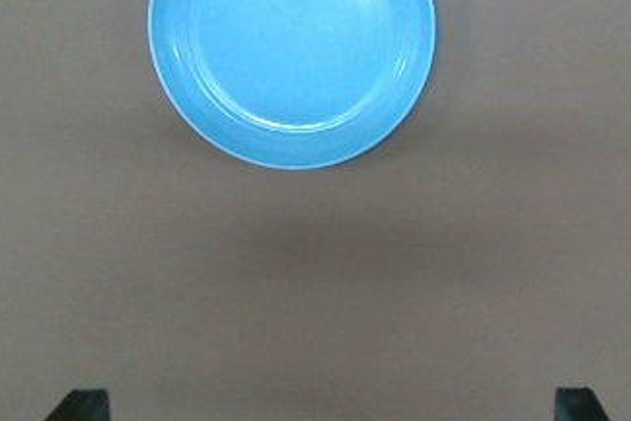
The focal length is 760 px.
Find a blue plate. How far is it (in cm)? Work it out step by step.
Position in the image: (291, 18)
Edge pixels: (148, 26), (433, 26)
Size in the image = 433 − 148 = 285 px
Real size ≈ 19.5 cm
Depth = focal length × real size / size in the image = 760 × 19.5 / 285 = 52.0 cm
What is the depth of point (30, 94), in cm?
54.7
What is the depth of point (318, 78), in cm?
54.0
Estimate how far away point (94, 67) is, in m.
0.544
